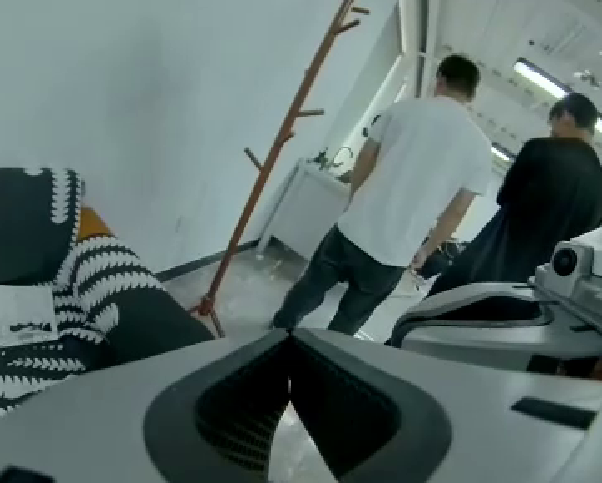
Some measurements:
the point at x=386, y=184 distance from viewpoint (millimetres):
951
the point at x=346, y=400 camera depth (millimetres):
74
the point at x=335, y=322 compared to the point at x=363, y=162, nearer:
point at x=363, y=162
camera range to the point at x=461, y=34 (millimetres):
1907
